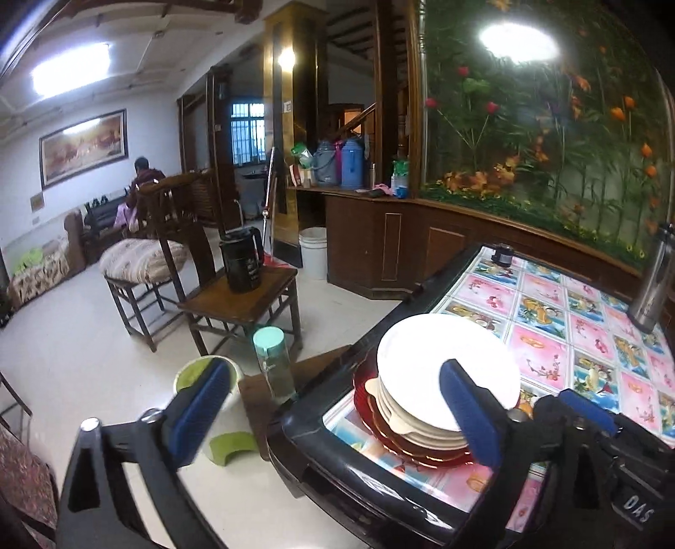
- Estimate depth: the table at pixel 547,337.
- 36.2 centimeters
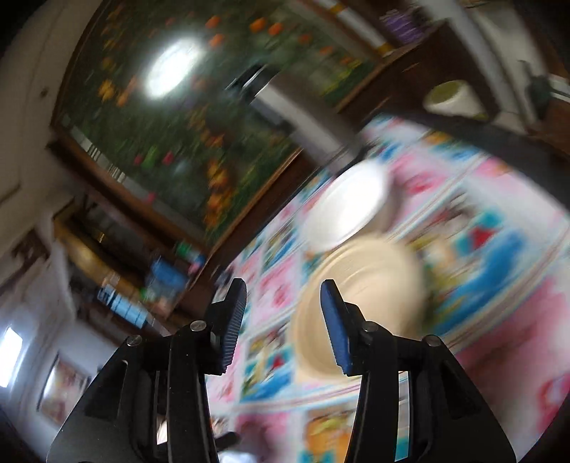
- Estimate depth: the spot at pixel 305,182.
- 63.3 centimeters
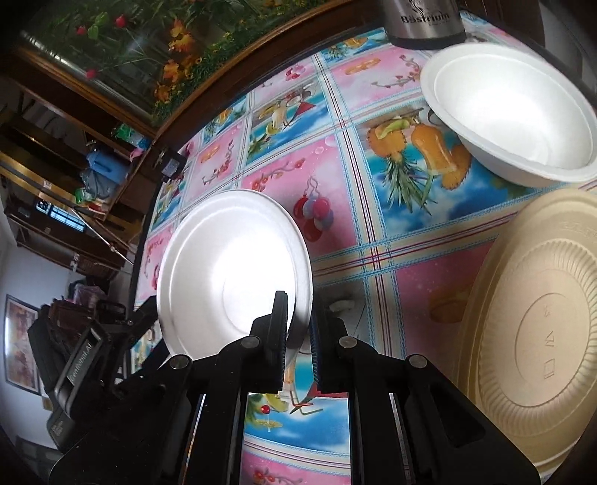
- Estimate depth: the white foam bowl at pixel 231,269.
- 17.9 centimeters
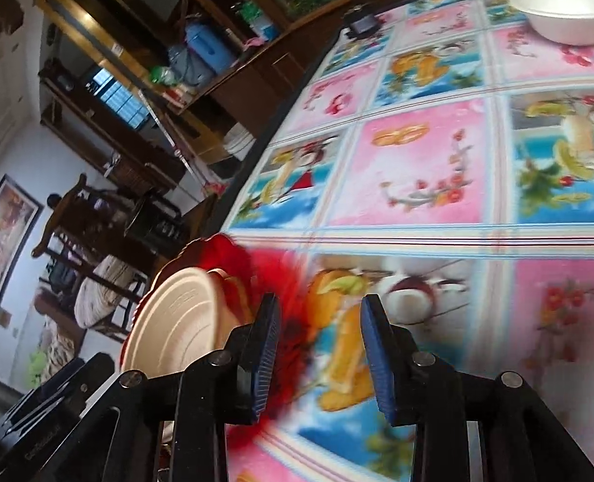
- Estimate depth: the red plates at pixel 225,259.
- 22.2 centimeters
